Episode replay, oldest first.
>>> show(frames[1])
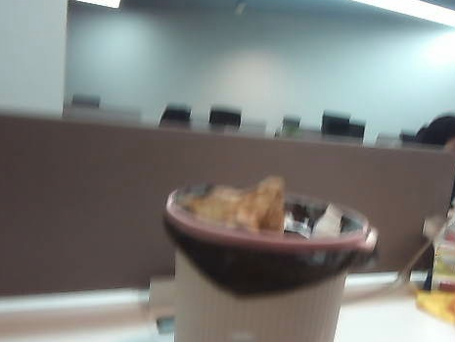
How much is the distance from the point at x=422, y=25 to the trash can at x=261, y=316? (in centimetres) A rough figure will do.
approx. 557 cm
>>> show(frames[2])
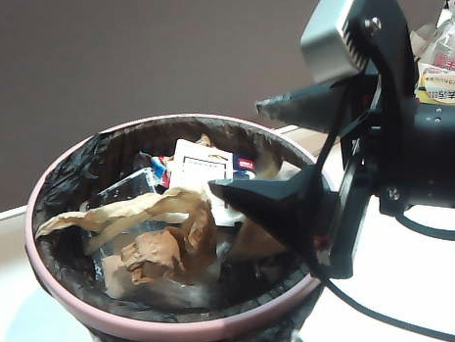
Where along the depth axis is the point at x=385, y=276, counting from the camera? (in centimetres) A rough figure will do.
approx. 62 cm
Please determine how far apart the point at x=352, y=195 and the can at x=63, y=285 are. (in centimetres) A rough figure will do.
approx. 19 cm
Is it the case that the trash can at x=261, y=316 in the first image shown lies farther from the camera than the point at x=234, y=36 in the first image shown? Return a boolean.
false
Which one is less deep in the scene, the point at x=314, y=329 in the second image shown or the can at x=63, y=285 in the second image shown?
the can at x=63, y=285 in the second image shown
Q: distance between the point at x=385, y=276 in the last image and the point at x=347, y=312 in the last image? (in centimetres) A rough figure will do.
approx. 9 cm
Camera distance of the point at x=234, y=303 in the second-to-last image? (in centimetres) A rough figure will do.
approx. 47 cm
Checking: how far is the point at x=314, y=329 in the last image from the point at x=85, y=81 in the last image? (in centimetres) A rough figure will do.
approx. 45 cm
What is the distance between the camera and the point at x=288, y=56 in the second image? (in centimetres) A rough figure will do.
approx. 77 cm
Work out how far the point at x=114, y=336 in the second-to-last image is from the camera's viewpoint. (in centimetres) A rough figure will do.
approx. 74 cm
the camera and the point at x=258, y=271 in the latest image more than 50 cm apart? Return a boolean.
false
